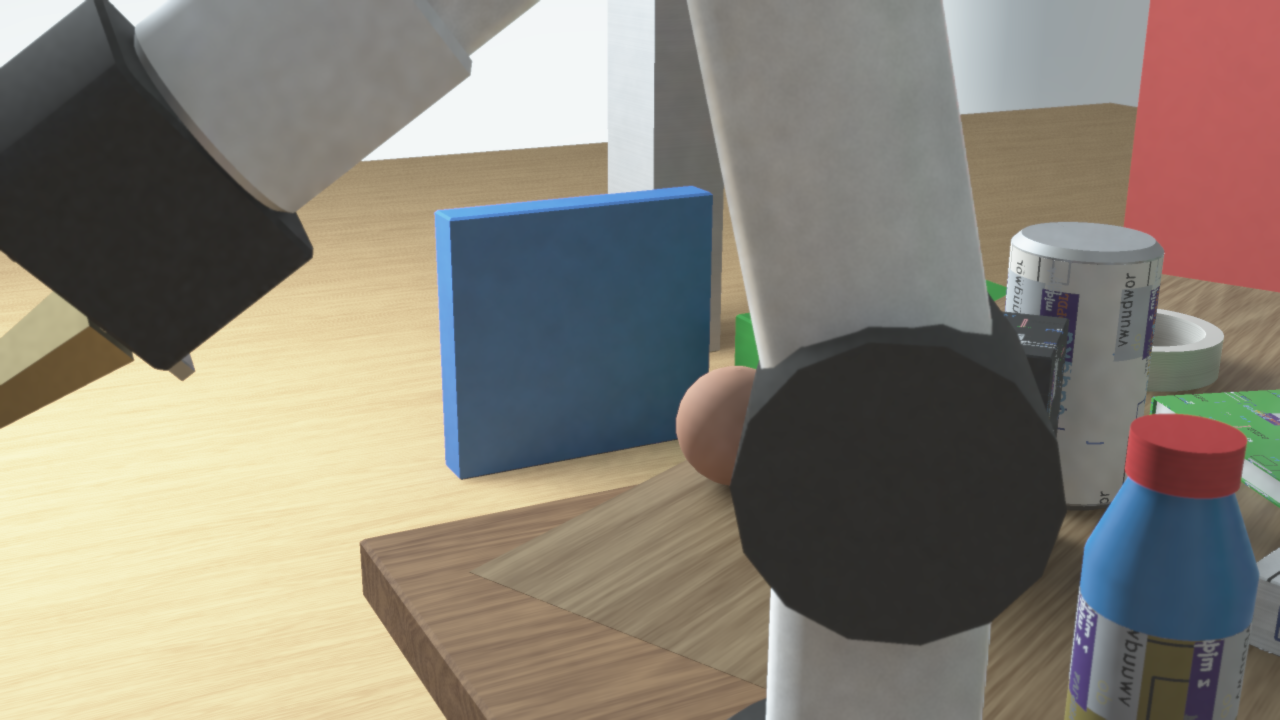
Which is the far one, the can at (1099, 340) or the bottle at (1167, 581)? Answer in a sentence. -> The can sits farther back.
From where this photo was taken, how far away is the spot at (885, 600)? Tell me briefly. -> Estimated at 32.1 centimetres.
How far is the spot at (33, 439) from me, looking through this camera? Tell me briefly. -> Approximately 239.3 centimetres.
